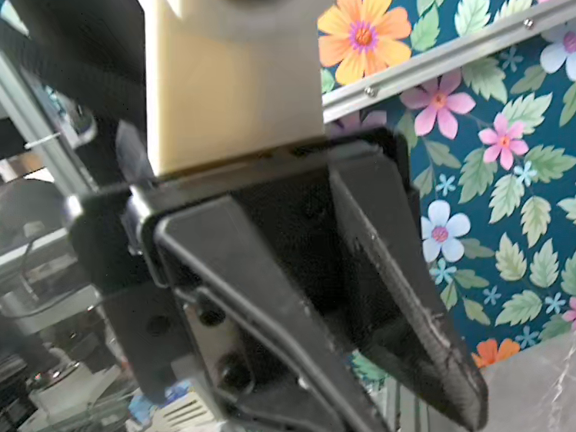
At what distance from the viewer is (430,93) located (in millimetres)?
692

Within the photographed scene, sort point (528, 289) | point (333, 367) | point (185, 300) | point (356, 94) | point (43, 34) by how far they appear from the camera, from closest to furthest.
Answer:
point (333, 367) < point (185, 300) < point (43, 34) < point (356, 94) < point (528, 289)

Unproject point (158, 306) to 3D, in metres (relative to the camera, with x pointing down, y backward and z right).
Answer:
(0.025, -0.169, -0.034)

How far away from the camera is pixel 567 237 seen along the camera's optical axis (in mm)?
693

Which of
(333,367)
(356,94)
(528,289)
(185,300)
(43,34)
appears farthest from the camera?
(528,289)

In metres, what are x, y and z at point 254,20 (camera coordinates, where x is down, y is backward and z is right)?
(-0.042, -0.138, -0.005)

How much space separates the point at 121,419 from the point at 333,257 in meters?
1.25

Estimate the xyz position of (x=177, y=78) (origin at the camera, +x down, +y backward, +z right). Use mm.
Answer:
(-34, -166, -26)

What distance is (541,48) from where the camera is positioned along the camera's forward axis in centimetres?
64.4

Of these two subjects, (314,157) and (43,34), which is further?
(43,34)

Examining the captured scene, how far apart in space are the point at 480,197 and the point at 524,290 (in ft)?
0.52

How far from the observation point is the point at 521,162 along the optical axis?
2.248 ft

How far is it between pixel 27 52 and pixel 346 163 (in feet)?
0.36

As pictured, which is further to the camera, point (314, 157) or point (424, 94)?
point (424, 94)

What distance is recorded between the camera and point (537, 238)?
705mm

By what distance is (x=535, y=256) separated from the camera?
0.71 metres

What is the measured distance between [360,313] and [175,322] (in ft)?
0.18

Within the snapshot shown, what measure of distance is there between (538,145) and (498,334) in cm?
28.3

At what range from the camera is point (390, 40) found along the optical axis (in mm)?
684

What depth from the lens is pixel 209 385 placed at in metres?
0.17

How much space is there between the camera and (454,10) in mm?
657

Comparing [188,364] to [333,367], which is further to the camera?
[188,364]

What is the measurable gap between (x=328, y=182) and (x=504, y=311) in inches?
26.36
